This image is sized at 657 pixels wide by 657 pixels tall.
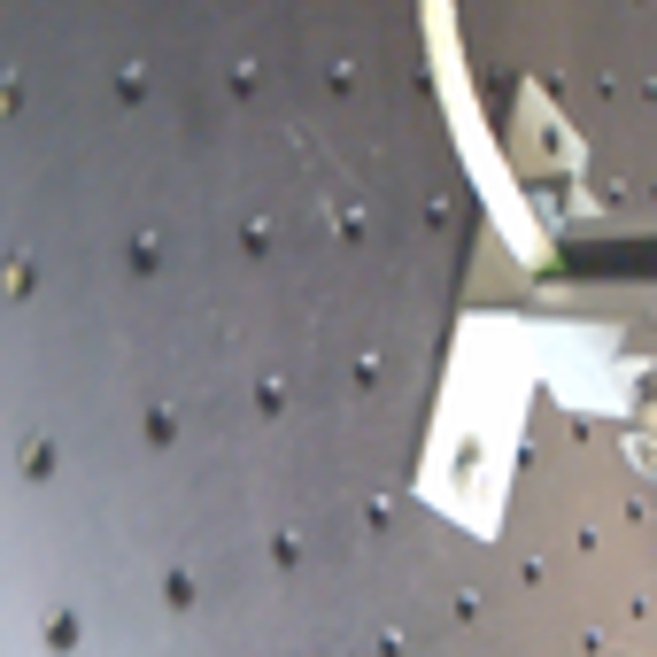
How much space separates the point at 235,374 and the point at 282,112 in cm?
4.3

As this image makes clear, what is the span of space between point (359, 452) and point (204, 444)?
0.125 feet

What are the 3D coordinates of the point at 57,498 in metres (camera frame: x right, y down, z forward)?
(-0.050, 0.023, 0.143)

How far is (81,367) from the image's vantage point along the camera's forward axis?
0.477 ft

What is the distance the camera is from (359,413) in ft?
0.59

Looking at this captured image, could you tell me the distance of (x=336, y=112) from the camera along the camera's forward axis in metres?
0.18

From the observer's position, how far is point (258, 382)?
166mm

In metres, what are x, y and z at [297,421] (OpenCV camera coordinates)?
(-0.007, 0.015, 0.171)

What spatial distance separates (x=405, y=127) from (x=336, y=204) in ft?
0.08

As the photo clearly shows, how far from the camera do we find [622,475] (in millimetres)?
235

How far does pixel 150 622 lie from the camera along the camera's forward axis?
15.2cm

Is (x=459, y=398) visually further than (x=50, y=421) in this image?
Yes

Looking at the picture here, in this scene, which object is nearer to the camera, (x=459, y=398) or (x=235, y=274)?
(x=235, y=274)

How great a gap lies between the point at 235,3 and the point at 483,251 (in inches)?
3.00

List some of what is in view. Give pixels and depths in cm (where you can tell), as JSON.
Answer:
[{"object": "held cable", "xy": [459, 112]}, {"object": "fixture", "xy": [483, 444], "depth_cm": 19.7}]

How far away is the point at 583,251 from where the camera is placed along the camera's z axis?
0.456 ft

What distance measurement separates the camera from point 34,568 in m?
0.14

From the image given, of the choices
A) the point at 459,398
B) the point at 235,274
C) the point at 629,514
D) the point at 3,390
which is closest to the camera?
the point at 3,390
